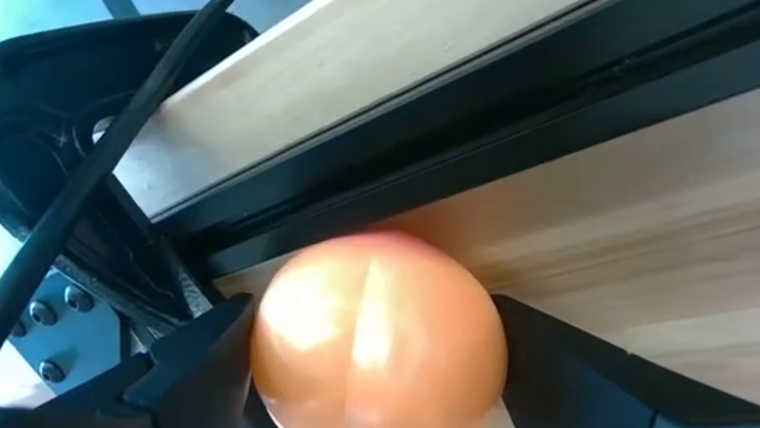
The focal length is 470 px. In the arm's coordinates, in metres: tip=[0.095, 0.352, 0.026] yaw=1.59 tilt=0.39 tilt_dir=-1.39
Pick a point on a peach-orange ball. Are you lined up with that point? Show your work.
Peach-orange ball: pixel (377, 346)
Going straight down, the gripper lands at: (370, 313)
Gap right in the image: about 0.008 m
Gap up in the image: about 0.008 m (measured parallel to the ground, though from here the point appears below the landing spot)
Image right, in the arm's axes = (cos(yaw), sin(yaw)) = (cos(1.59), sin(1.59)) = (-0.019, 1.000)
Image up, in the arm's axes = (-sin(yaw), cos(yaw)) = (-1.000, -0.019)
Move = gap right * image right + gap up * image up = 0.008 * (-0.019, 1.000) + 0.008 * (-1.000, -0.019) = (-0.008, 0.008) m
Target = tip + move = (0.095, 0.352) + (-0.008, 0.008) = (0.087, 0.360) m
Distance to move = sqrt((-0.008)^2 + 0.008^2) = 0.011 m
Lined up (within 0.02 m)? 0.011 < 0.02, so yes
